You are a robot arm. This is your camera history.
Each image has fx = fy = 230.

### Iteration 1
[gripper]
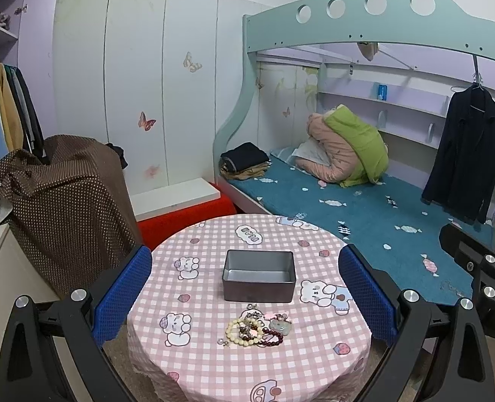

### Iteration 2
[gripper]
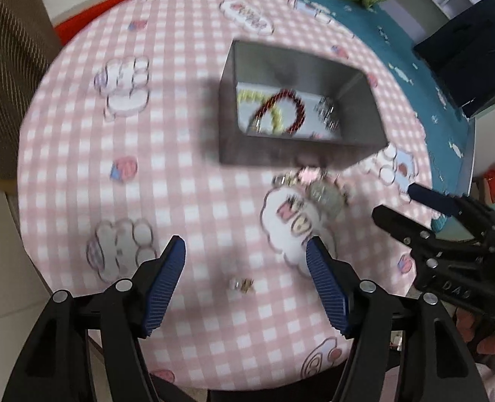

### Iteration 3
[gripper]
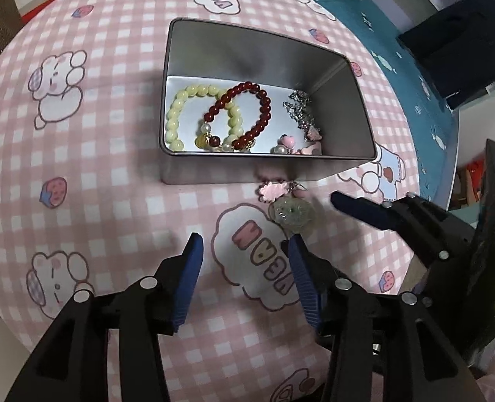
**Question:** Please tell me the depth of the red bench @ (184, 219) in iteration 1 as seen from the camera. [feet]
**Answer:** 4.7

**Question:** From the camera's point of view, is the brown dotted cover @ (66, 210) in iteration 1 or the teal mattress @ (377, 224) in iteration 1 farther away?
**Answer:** teal mattress

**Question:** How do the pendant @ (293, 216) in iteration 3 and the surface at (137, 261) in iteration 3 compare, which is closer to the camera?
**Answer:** surface at (137, 261) in iteration 3

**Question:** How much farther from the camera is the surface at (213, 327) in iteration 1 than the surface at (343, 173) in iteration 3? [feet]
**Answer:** 0.6

